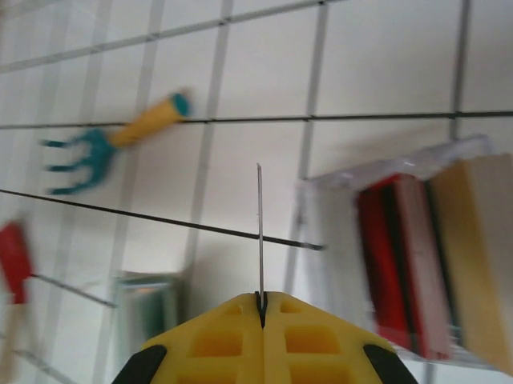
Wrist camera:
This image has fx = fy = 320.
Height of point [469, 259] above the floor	0.076 metres.
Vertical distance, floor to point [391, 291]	0.051 metres.
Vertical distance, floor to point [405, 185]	0.064 metres.
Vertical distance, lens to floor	0.233 metres.
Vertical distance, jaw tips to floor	0.147 metres.
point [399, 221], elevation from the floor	0.061 metres.
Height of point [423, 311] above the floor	0.063 metres.
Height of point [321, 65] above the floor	0.000 metres.
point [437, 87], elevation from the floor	0.000 metres.
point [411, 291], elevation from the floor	0.061 metres.
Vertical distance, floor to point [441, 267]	0.063 metres.
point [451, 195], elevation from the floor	0.073 metres.
